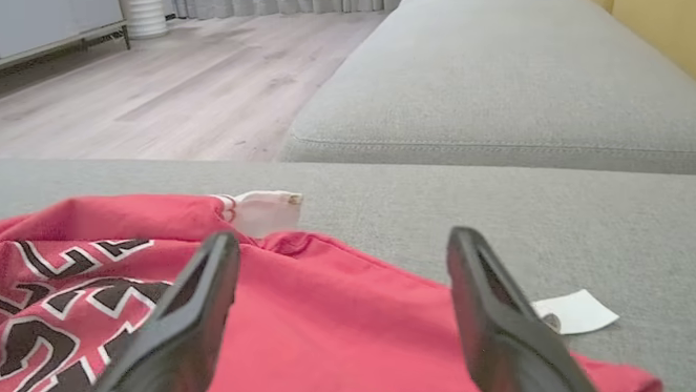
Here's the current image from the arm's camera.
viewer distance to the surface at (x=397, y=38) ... 37.3 inches
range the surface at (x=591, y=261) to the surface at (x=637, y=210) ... 3.2 inches
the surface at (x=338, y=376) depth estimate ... 7.4 inches
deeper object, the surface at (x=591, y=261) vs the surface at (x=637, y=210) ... the surface at (x=637, y=210)
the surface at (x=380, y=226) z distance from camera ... 12.9 inches
